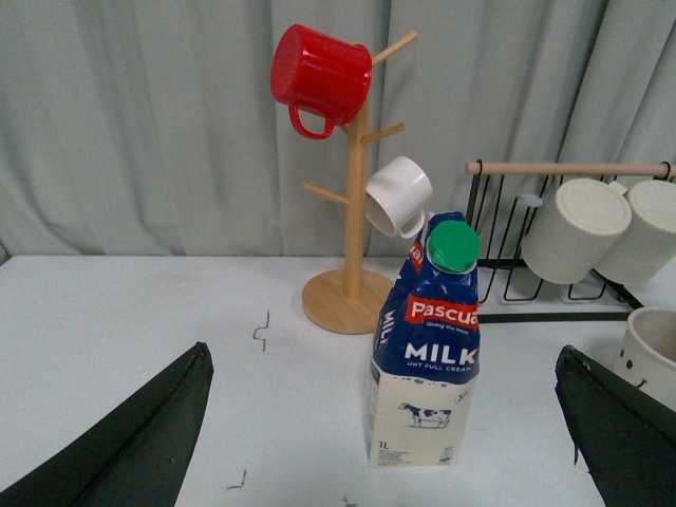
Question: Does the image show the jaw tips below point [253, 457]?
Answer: No

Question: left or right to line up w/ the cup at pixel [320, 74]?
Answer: Left

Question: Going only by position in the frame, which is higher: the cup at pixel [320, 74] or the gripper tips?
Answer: The cup at pixel [320, 74]

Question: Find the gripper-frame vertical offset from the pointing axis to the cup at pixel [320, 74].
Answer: Up by 0.03 m

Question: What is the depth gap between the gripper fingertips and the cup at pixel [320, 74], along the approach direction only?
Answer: 0.30 m

